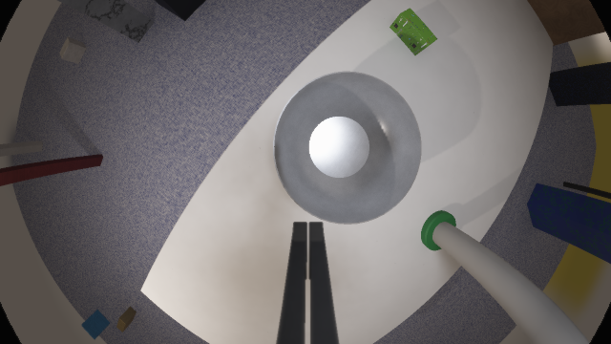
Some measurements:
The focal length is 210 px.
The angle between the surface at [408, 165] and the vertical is 8 degrees.
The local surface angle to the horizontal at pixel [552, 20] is 90 degrees.
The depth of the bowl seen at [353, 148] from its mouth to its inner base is 10 cm.
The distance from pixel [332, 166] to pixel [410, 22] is 31 cm.
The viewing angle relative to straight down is 8 degrees.
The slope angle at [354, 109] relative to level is 43 degrees.
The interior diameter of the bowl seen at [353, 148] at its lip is 20 cm.
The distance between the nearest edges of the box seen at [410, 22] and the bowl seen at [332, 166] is 15 cm.
